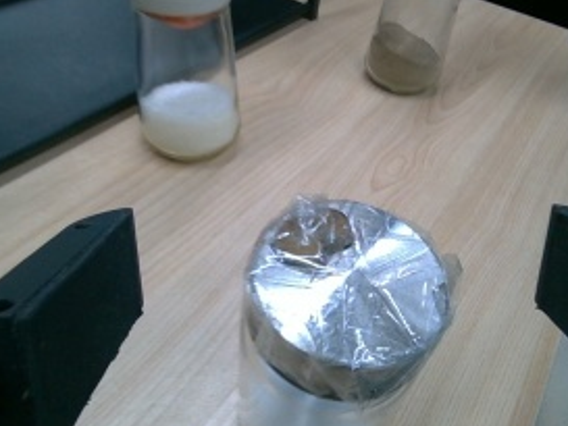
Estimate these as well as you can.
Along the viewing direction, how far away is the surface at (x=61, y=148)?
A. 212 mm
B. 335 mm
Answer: B. 335 mm
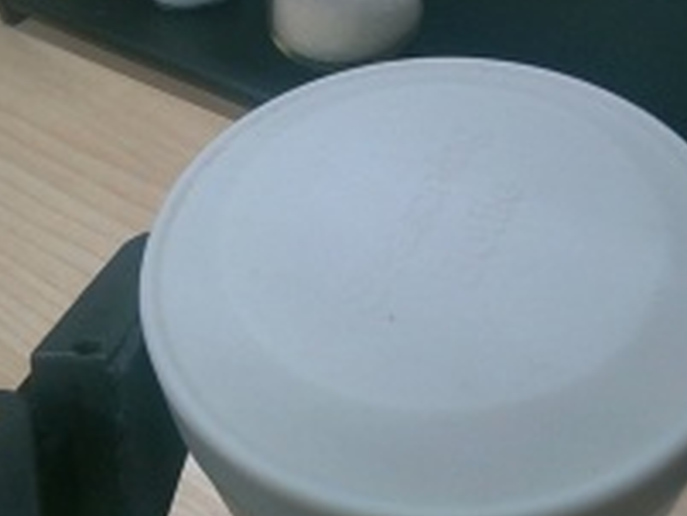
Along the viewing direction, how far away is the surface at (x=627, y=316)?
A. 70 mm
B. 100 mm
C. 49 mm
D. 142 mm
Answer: A. 70 mm
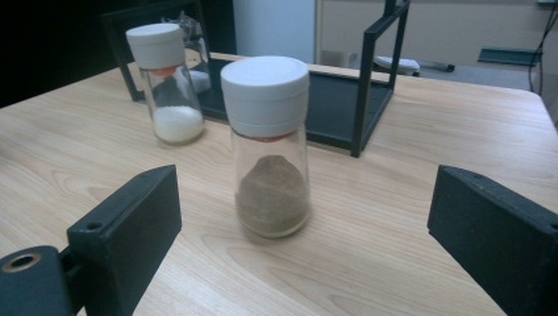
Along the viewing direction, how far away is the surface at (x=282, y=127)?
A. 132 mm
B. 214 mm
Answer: B. 214 mm
